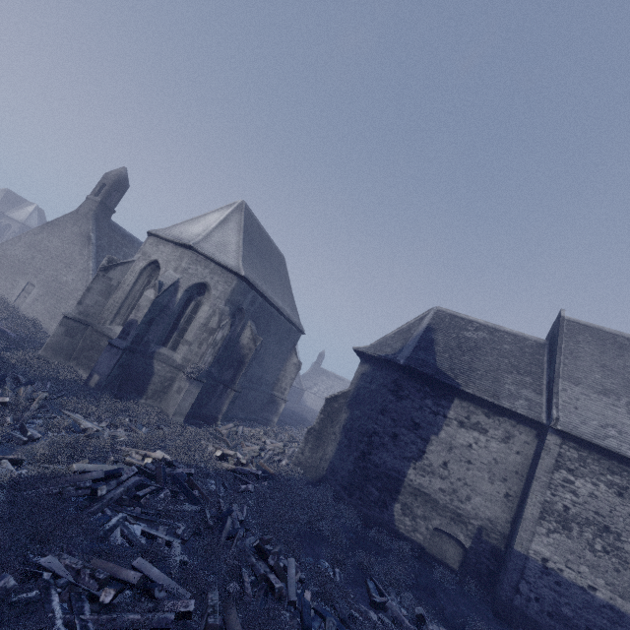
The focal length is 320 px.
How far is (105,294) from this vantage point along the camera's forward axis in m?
15.0

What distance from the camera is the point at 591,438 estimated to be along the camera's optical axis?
1157 cm

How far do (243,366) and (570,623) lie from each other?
52.2 feet

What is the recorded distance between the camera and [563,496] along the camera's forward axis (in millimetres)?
11492

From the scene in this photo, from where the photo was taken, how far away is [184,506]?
8.01 m

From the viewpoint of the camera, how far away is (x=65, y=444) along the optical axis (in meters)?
7.81

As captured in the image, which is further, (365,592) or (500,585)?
(500,585)

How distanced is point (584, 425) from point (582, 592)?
5.42 metres

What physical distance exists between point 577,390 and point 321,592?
13039mm

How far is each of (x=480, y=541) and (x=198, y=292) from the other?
53.0 ft

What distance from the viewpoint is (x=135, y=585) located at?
15.8 feet

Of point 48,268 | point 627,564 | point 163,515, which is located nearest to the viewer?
point 163,515

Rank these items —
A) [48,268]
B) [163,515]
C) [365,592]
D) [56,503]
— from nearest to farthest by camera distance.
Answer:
[56,503], [163,515], [365,592], [48,268]

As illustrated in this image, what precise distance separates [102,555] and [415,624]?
7539 millimetres

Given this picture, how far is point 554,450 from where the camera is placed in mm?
12023

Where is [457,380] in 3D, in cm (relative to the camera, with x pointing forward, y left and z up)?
(1407, -635, -292)

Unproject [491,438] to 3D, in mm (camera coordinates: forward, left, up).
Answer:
(13258, -7437, -5200)

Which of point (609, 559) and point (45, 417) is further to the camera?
point (609, 559)

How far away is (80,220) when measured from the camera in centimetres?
2369

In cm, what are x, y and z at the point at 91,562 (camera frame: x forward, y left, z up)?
(510, 362, -401)

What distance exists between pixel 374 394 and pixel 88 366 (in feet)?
44.0

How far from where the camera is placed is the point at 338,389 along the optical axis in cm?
7056

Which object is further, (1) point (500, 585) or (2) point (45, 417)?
(1) point (500, 585)
